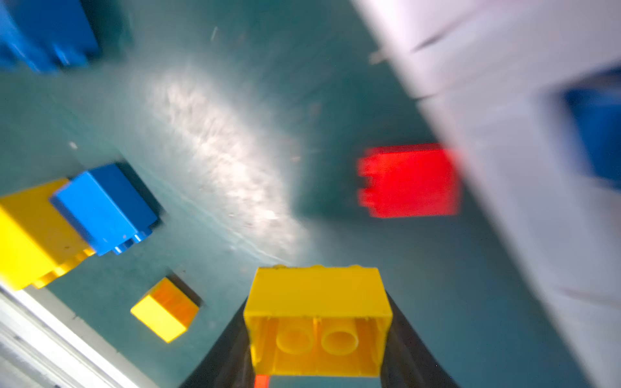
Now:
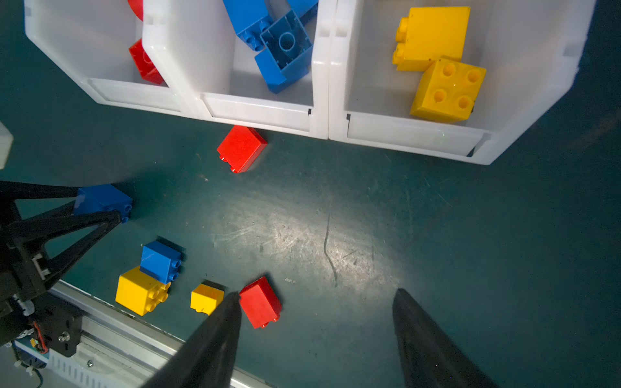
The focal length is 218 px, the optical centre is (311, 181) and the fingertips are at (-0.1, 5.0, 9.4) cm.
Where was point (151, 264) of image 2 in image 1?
[80, 204]
